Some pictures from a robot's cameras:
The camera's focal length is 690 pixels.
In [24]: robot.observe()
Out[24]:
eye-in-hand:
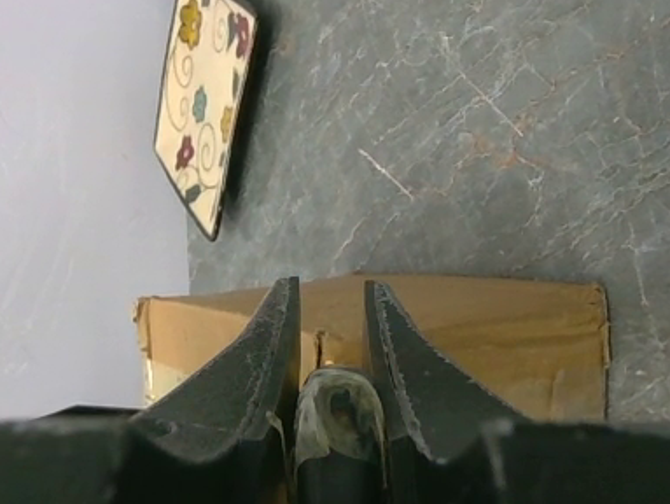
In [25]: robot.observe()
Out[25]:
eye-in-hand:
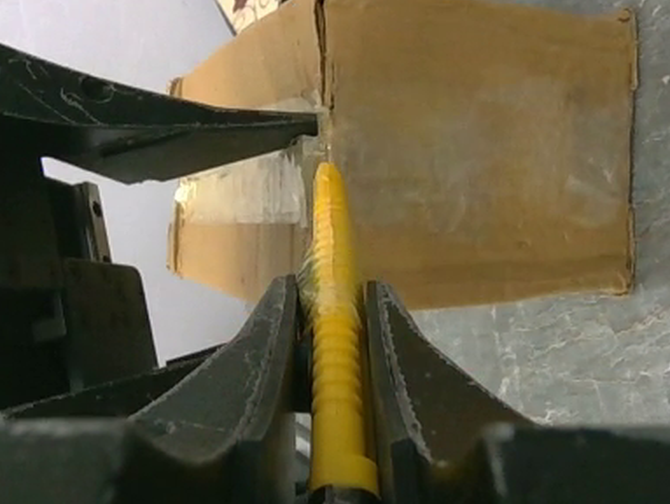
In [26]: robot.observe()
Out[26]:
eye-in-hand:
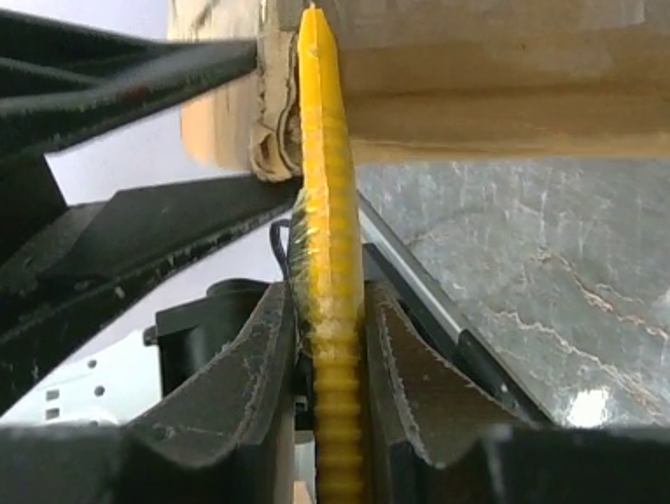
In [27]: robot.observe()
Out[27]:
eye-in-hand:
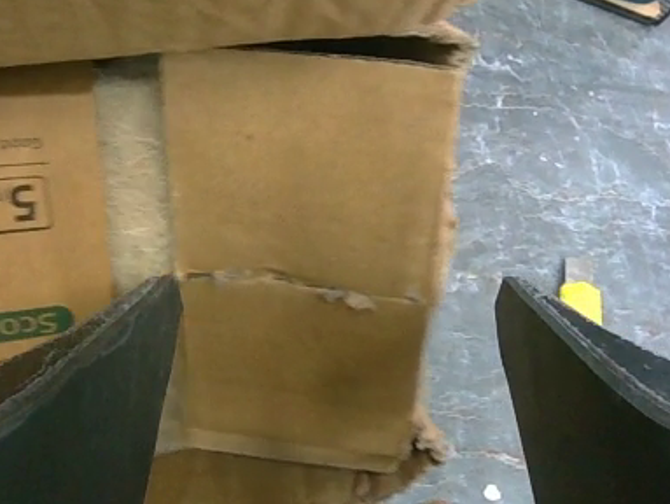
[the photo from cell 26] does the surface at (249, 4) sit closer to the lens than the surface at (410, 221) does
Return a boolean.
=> True
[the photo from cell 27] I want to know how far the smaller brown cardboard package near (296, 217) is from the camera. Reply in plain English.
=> That's 13.1 cm.
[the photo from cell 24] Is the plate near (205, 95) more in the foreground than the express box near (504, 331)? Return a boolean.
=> False
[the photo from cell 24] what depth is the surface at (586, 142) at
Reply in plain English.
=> The surface at (586, 142) sits about 28.7 cm away.
